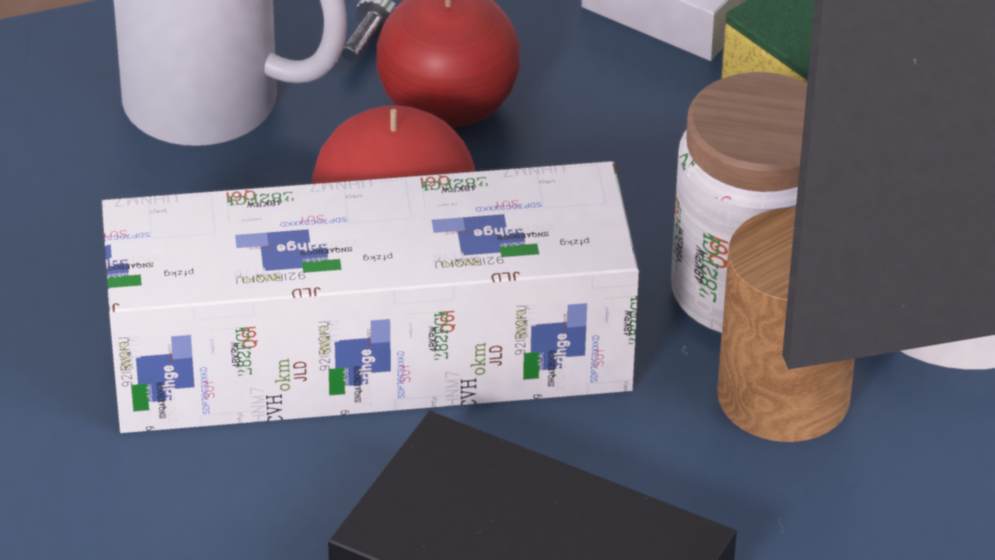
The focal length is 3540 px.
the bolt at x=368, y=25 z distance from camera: 1.61 m
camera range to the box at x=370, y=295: 1.40 m
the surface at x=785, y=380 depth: 1.42 m
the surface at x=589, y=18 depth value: 1.64 m
